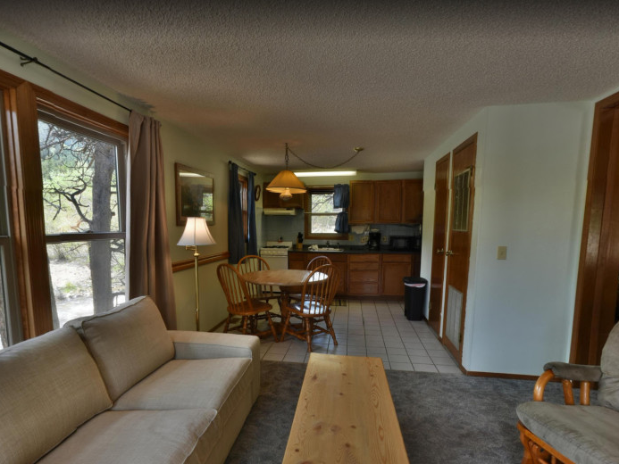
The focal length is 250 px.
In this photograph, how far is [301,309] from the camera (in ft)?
8.96

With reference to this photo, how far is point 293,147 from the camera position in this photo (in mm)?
3214

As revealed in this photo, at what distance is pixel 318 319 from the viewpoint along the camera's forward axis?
11.1 feet

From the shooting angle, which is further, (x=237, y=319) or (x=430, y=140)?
(x=237, y=319)

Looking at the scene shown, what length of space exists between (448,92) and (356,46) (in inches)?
34.0

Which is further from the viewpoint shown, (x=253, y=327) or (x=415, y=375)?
(x=253, y=327)

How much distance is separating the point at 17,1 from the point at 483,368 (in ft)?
12.1

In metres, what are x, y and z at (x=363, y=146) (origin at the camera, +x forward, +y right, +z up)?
(3.12, 0.68, 1.07)

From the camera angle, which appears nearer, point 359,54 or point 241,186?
point 359,54

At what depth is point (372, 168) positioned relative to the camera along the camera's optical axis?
434cm

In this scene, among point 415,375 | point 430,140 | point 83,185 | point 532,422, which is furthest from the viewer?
point 430,140

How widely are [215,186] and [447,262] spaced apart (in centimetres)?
296

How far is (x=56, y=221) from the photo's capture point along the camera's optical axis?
169cm

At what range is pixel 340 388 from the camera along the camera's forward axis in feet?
4.64

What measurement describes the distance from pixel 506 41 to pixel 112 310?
262 centimetres

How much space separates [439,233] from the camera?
3.04m

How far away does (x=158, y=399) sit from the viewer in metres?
1.33

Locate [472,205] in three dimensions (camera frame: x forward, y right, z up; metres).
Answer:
(2.15, 1.44, 0.23)

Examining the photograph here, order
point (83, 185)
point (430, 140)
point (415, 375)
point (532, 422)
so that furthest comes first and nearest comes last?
1. point (430, 140)
2. point (415, 375)
3. point (83, 185)
4. point (532, 422)

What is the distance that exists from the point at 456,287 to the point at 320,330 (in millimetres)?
1558

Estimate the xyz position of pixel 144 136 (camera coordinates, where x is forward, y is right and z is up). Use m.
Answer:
(2.08, -1.32, 0.77)

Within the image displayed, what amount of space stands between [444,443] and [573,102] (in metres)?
2.64

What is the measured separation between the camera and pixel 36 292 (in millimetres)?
1471
